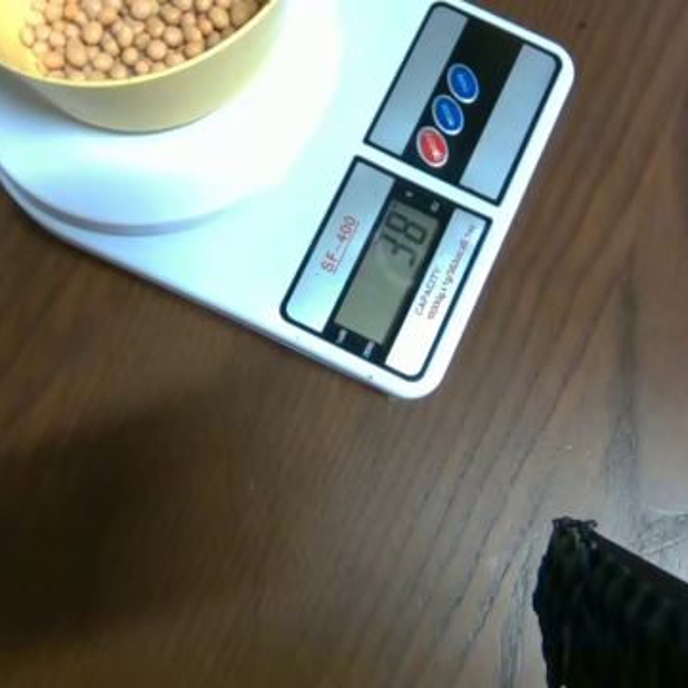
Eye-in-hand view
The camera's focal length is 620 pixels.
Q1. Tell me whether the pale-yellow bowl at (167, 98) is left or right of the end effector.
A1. Left, as far as I can tell.

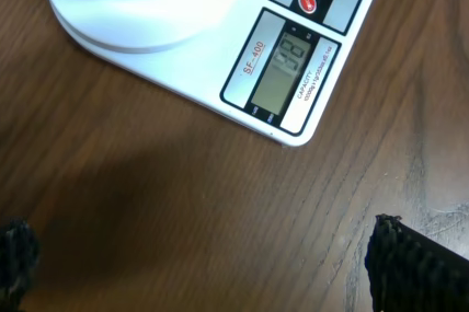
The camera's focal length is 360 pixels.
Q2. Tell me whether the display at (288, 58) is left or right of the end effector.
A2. Right, as far as I can tell.

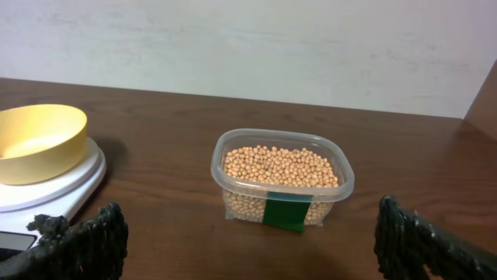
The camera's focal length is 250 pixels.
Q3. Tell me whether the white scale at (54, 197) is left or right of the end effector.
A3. Left, as far as I can tell.

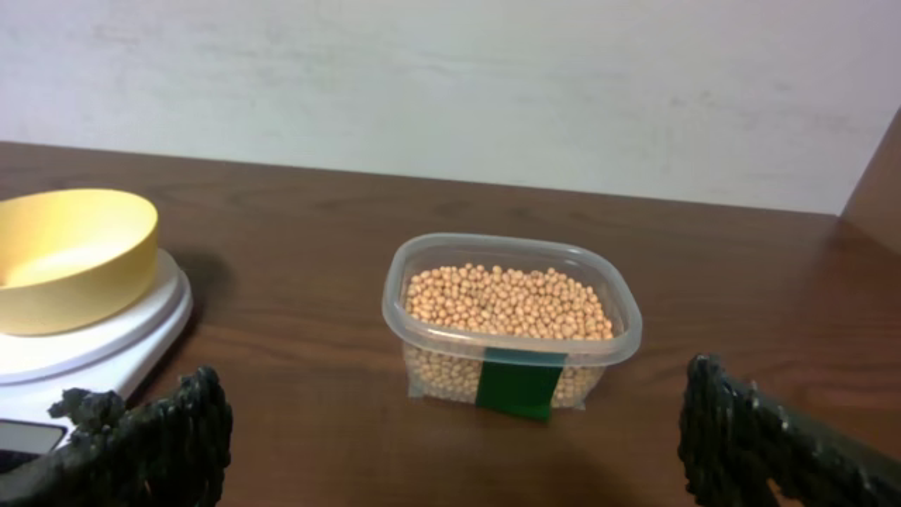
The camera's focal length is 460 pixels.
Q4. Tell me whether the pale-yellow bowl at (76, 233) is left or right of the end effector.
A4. Left, as far as I can tell.

